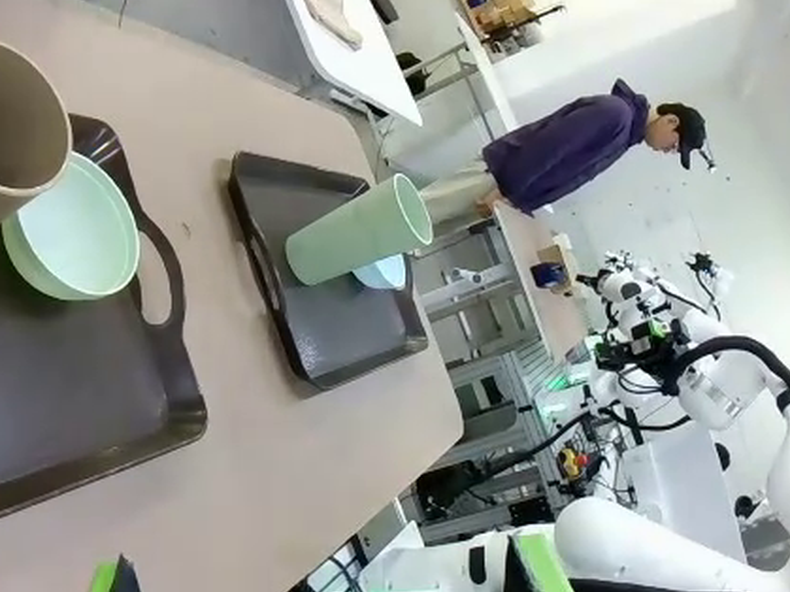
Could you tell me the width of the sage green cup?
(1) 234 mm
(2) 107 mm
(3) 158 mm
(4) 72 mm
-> 4
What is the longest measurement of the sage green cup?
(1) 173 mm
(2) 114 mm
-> 1
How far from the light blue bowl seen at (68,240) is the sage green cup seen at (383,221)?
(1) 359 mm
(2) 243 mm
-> 1
